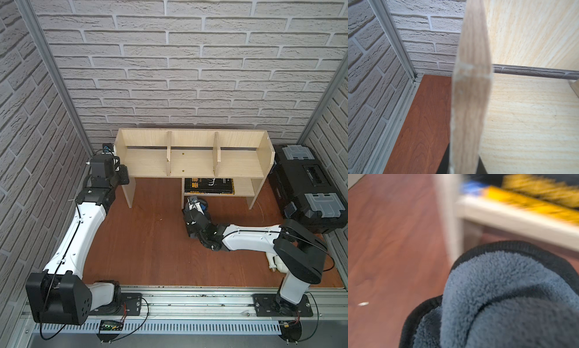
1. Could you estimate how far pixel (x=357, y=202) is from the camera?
0.278 m or so.
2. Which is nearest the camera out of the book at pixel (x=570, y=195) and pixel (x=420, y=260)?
The book at pixel (x=570, y=195), I think.
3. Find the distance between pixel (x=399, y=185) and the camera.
Pixel (x=399, y=185) sits about 0.298 m away.
